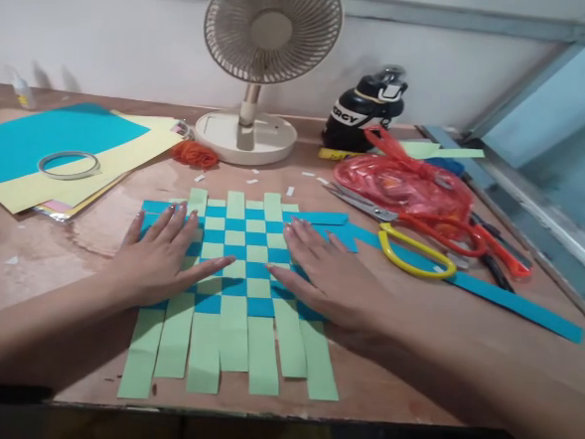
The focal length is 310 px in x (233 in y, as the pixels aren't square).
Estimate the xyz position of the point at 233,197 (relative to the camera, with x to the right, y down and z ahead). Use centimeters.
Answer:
(-8.9, -4.4, 45.6)

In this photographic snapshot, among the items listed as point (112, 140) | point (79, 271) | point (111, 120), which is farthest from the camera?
point (111, 120)

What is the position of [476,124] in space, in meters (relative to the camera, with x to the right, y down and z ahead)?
(0.399, -0.285, 0.782)

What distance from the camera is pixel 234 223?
42.6cm

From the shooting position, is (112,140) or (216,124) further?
(216,124)

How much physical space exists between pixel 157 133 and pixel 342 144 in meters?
0.340

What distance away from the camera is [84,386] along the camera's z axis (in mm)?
255

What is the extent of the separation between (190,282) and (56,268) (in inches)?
6.31

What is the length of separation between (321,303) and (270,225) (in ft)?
0.521

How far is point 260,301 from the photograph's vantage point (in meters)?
0.359

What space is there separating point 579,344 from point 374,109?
1.503 ft

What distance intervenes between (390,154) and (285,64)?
24.8 cm

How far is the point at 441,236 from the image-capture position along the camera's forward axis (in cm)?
49.1

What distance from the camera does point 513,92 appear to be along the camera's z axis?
0.688 m

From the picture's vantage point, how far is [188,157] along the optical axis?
0.476 metres

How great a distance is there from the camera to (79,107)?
540 mm

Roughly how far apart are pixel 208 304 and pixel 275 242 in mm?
133

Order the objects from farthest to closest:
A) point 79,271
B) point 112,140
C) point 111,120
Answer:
point 111,120 > point 112,140 > point 79,271

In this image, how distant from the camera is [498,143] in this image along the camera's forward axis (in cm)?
102.0

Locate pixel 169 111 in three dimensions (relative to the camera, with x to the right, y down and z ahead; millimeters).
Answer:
(-260, -303, 600)

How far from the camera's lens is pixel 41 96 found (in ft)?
1.804
